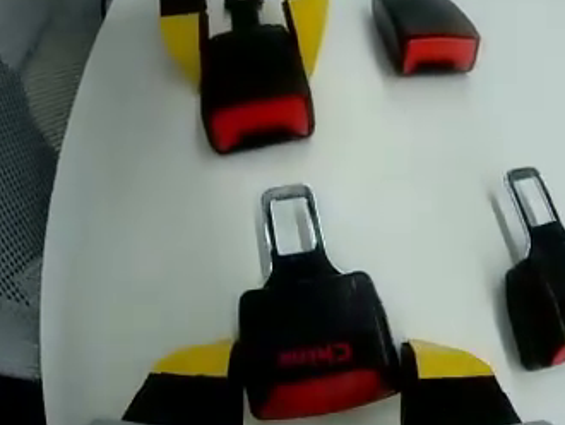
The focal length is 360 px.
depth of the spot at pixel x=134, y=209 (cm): 17.2
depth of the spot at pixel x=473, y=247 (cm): 15.0
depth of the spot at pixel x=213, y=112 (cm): 15.8
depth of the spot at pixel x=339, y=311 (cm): 11.9
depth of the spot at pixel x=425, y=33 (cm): 17.2
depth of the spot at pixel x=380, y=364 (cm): 10.7
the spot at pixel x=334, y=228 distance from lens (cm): 16.0
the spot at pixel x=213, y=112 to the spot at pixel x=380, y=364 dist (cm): 12.4
